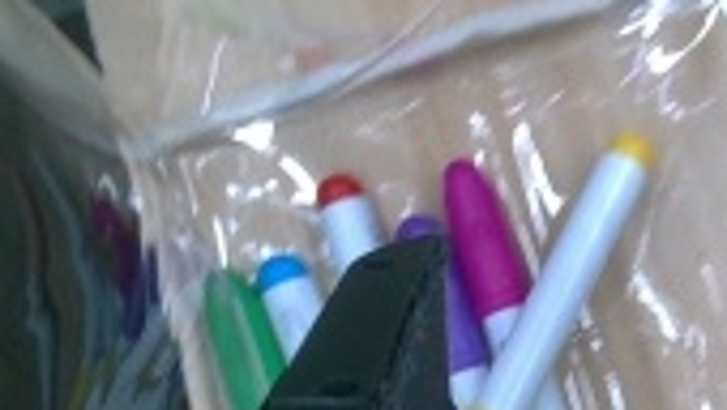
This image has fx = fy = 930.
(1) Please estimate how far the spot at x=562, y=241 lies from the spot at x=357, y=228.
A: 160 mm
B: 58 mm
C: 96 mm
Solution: B: 58 mm
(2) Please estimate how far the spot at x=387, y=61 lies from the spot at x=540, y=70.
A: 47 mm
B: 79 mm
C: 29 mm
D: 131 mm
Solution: A: 47 mm
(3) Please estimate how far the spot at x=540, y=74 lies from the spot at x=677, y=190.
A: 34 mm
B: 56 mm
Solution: B: 56 mm
